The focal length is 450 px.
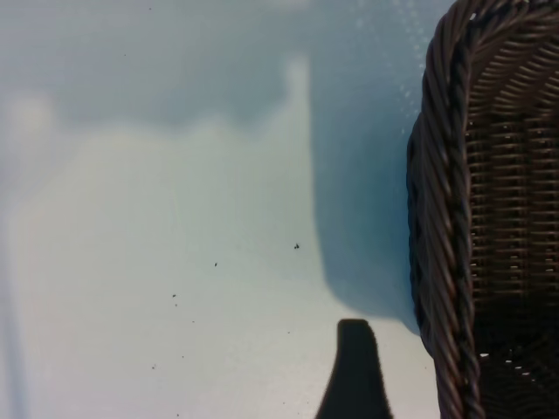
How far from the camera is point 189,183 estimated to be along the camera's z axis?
0.765 ft

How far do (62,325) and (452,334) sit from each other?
0.593 ft

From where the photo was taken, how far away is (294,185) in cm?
24.4

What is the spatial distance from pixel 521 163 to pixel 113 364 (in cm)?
24.2

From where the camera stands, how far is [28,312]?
22.0 centimetres

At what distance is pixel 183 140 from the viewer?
0.232 m

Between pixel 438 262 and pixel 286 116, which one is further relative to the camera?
pixel 286 116

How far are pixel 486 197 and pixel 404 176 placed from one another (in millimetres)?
46

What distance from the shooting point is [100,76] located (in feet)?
0.738

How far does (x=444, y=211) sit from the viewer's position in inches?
6.83

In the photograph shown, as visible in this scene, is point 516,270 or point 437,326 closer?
point 437,326

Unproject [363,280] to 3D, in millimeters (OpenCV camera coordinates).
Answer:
(44, 47, 254)

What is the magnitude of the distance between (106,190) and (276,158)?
8.7 centimetres

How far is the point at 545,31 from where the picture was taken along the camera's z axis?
0.610 ft

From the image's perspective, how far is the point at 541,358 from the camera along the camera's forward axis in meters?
0.262

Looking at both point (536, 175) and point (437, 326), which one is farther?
point (536, 175)

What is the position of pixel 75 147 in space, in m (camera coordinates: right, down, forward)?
(-0.103, -0.025, 0.223)

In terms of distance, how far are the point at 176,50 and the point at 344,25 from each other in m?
0.091

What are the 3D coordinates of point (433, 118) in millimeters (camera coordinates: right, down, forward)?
(55, -30, 169)

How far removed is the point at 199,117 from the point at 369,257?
12.1 centimetres

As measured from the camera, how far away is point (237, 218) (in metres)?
0.238
